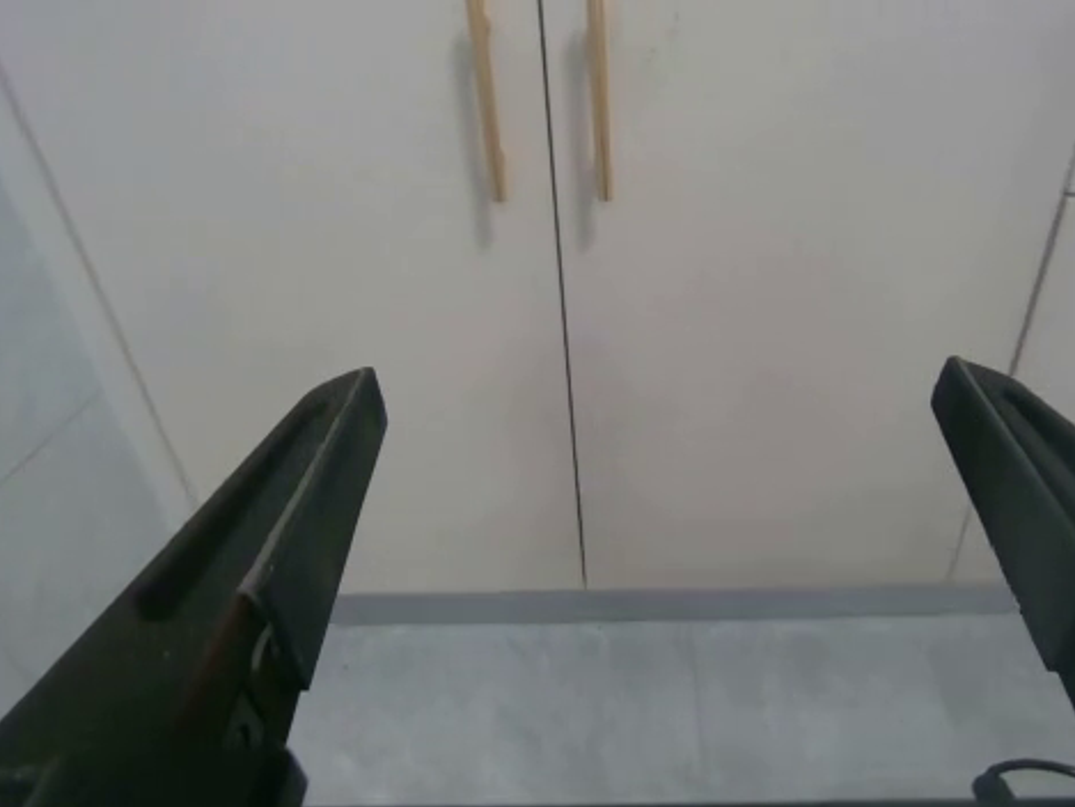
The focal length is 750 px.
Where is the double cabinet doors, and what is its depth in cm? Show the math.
Location: (542, 253)
Opposite edges: (104, 295), (1030, 295)
Apparent size = 1030 - 104 = 926 px
True size: about 78.7 cm
Distance = focal length * true size / apparent size = 750 * 78.7 / 926 = 63.7 cm
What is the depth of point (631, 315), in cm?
64.0
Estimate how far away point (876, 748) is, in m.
0.802
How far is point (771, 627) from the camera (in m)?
0.928
